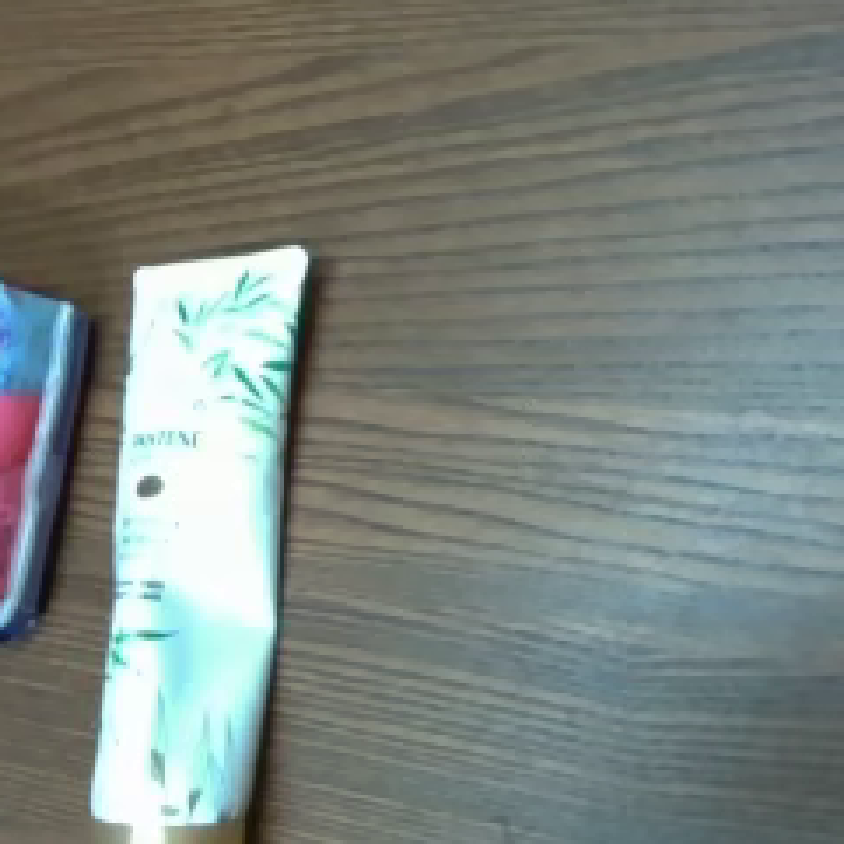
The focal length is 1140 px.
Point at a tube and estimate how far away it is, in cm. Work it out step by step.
Position in the image: (218, 306)
Endpoints: (116, 574), (273, 587)
Span in pixels = √((273 − 116)² + (587 − 574)²) = 158 px
Physical span ≈ 5.1 cm
Distance = focal length × physical span / span in pixels = 1140 × 5.1 / 158 = 36.8 cm
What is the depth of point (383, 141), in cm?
39.6
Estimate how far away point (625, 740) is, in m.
0.343
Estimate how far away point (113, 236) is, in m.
0.428
